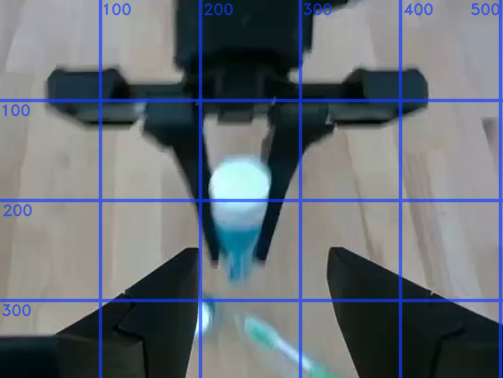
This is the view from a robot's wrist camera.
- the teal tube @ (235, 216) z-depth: 134 millimetres
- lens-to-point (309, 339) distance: 306 millimetres
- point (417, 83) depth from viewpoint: 172 millimetres
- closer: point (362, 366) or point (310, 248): Point (362, 366)
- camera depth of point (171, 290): 75 millimetres
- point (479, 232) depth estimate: 341 millimetres
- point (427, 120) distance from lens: 375 millimetres
